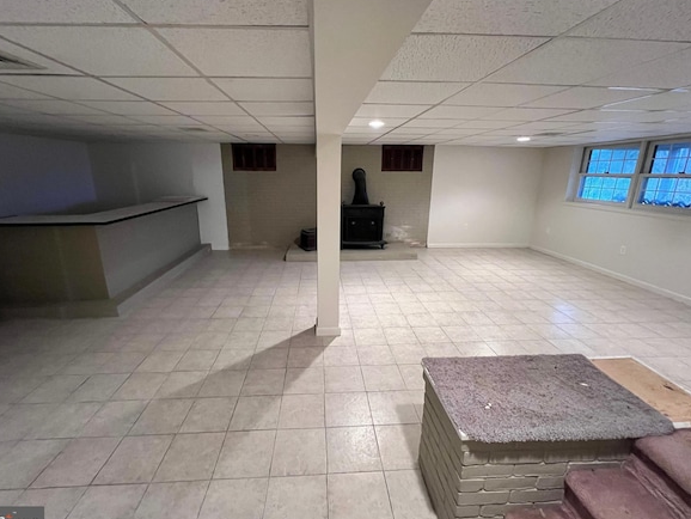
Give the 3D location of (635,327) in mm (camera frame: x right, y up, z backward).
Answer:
(3268, -757, -3640)

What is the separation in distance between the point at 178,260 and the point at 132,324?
2124 millimetres

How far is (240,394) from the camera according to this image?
2442mm

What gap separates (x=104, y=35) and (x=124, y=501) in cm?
227

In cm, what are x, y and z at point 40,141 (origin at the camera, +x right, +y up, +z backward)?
(-497, 191, -472)

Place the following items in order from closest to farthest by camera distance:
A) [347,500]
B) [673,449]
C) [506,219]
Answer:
[673,449]
[347,500]
[506,219]

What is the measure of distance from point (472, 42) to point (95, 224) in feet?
12.3

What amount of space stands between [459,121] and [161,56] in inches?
114

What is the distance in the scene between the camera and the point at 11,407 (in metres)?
2.19

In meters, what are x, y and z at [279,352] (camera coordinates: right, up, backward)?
(-0.66, -0.90, -3.00)

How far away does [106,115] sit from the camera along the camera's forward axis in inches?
116

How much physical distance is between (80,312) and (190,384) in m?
2.07

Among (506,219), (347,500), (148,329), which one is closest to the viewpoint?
(347,500)

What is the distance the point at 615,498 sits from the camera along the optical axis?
132 centimetres

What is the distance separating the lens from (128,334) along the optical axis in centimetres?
321

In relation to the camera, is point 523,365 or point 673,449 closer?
point 673,449

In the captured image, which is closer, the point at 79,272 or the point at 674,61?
the point at 674,61

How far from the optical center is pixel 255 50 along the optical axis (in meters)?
1.37

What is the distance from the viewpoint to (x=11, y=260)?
10.8 ft

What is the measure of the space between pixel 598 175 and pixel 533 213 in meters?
1.53

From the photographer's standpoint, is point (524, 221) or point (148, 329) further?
point (524, 221)

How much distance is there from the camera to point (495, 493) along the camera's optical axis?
141 cm

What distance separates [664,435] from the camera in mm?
1419
